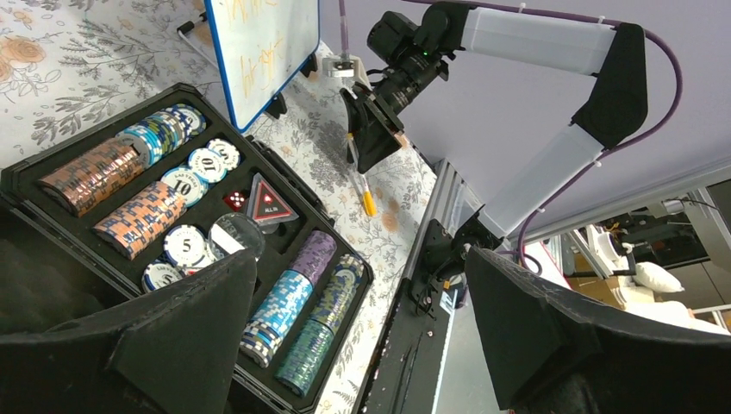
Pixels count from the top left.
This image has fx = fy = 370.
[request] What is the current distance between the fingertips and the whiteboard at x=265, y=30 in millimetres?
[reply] 426 millimetres
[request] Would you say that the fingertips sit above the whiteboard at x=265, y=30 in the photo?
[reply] no
